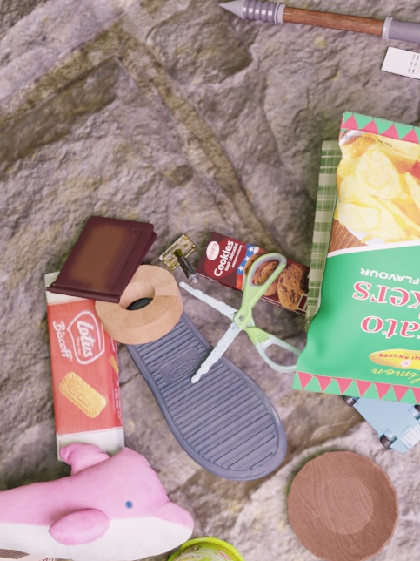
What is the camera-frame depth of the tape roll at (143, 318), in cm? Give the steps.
Edges: (106, 332), (174, 277)
Physical size parallel to the image plane ≈ 9.7 cm
Size in pixels = √((174 - 106)² + (332 - 277)²) = 87 px
Focal length ≈ 800 px
Depth = focal length × physical size / size in pixels = 800 × 9.7 / 87 = 89.2 cm
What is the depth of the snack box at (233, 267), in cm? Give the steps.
Edges: (202, 251), (307, 291)
Physical size parallel to the image plane ≈ 12.7 cm
Size in pixels = √((307 - 202)² + (291 - 251)²) = 112 px
Depth = focal length × physical size / size in pixels = 800 × 12.7 / 112 = 90.7 cm
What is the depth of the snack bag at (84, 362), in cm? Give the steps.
Edges: (79, 298), (90, 444)
Physical size parallel to the image plane ≈ 17.0 cm
Size in pixels = √((90 - 79)² + (444 - 298)²) = 146 px
Depth = focal length × physical size / size in pixels = 800 × 17.0 / 146 = 93.2 cm
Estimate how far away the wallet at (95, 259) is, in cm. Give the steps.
Edges: (48, 290), (153, 225)
Physical size parallel to the image plane ≈ 14.1 cm
Size in pixels = √((153 - 48)² + (290 - 225)²) = 123 px
Depth = focal length × physical size / size in pixels = 800 × 14.1 / 123 = 91.7 cm
